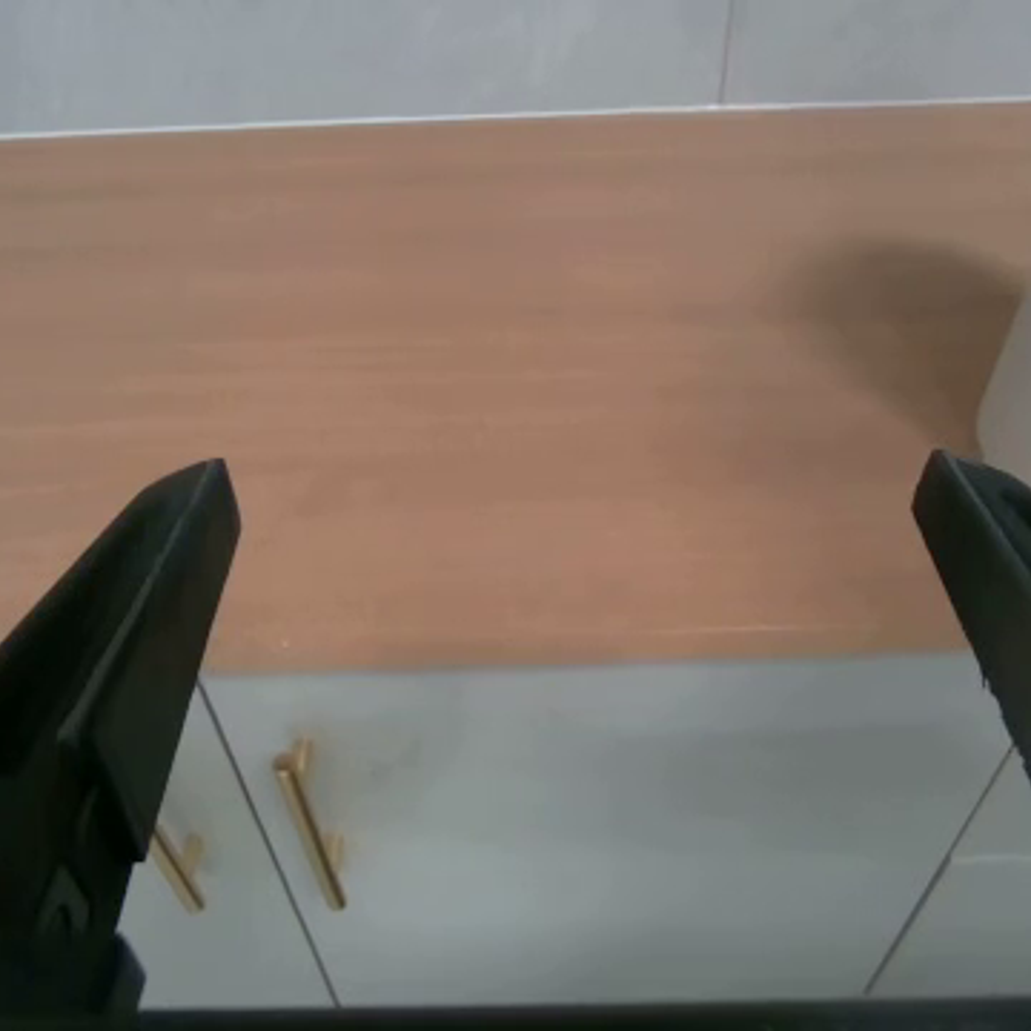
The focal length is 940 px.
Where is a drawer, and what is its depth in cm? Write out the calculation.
Location: (640, 831)
Endpoints: (272, 845), (959, 824)
Size in the image = sqrt((959 - 272)^2 + (845 - 824)^2) = 687 px
Real size ≈ 40.1 cm
Distance from the camera = focal length * real size / size in the image = 940 * 40.1 / 687 = 54.9 cm
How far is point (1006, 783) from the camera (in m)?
0.513
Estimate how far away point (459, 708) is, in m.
0.436
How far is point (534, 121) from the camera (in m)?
0.847
